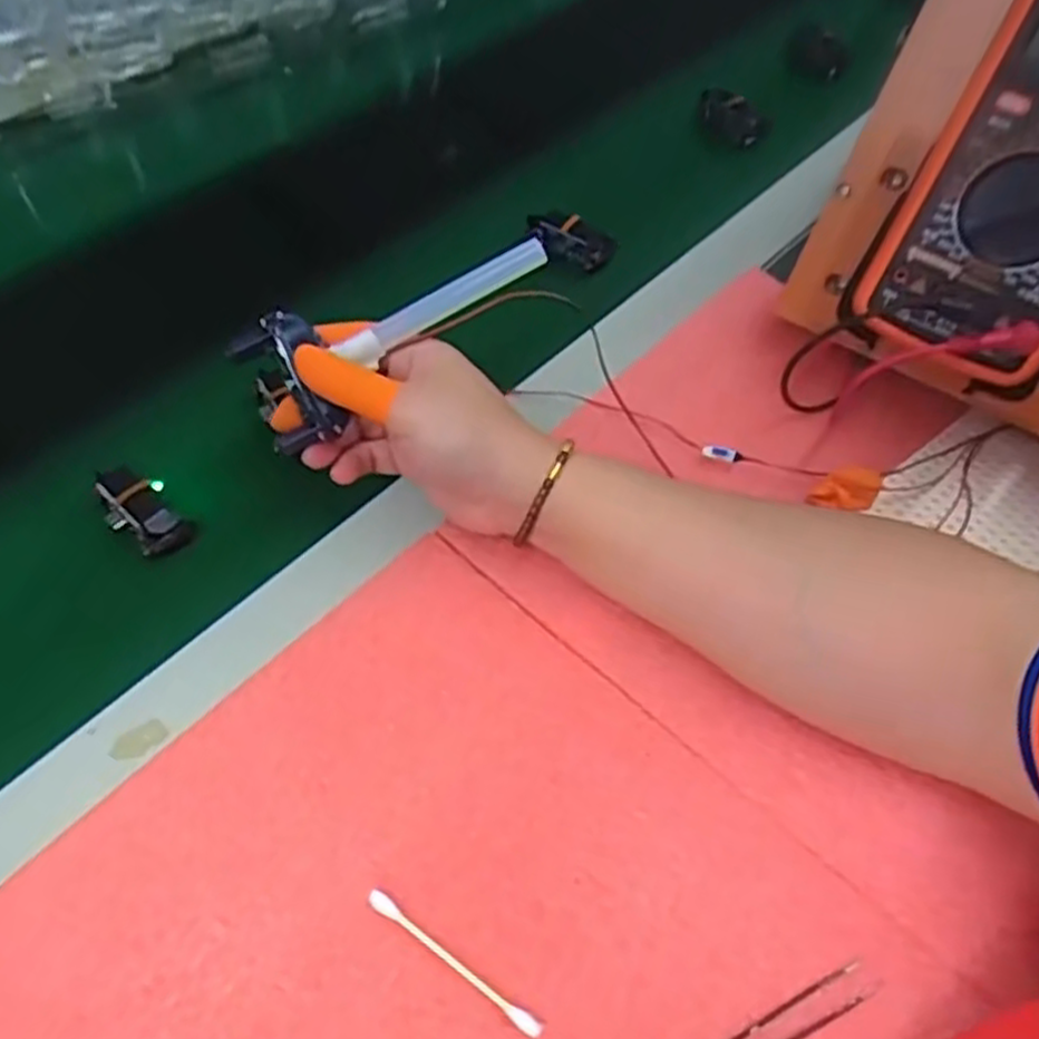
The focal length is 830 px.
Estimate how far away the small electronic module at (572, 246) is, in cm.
51.9
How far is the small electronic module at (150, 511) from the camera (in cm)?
39.0
